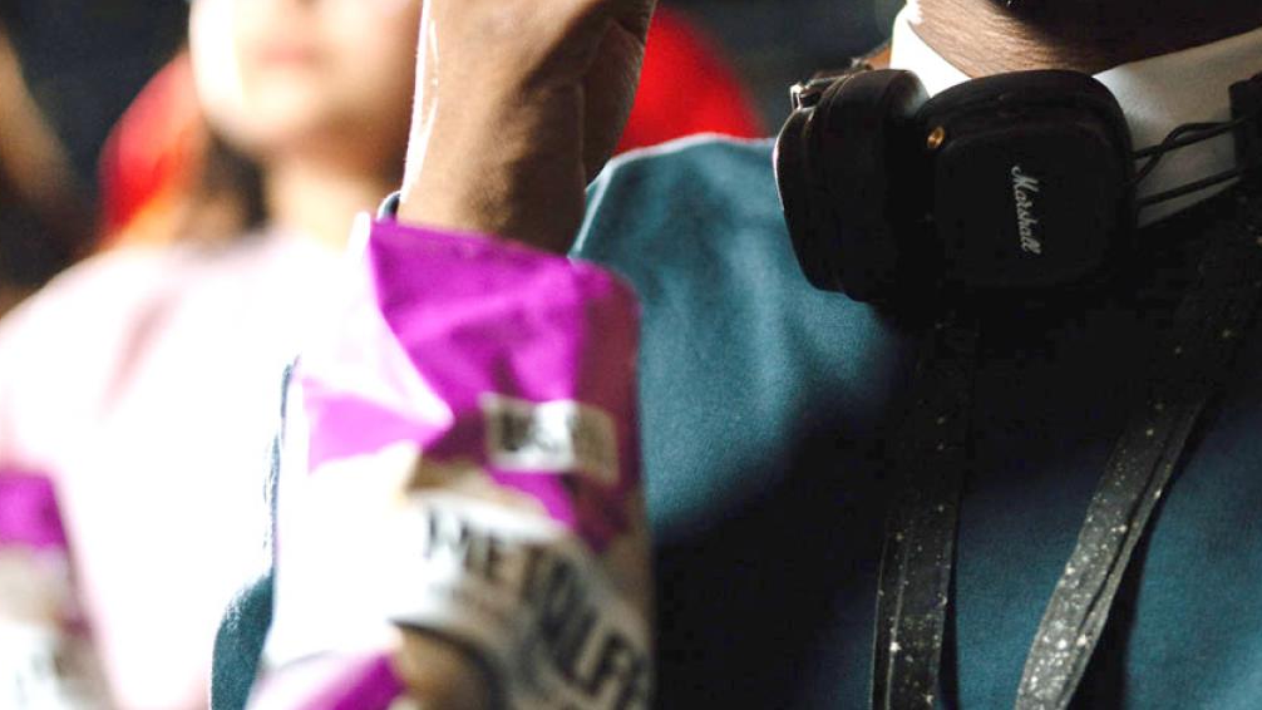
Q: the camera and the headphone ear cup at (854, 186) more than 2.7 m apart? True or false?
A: False
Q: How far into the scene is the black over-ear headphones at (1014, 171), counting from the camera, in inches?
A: Approximately 45.4 in
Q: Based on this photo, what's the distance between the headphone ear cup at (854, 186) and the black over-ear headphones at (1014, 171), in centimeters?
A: Approximately 4.9 cm
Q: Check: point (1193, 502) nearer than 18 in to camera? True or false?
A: False
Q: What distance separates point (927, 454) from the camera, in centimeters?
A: Approximately 117.7 cm
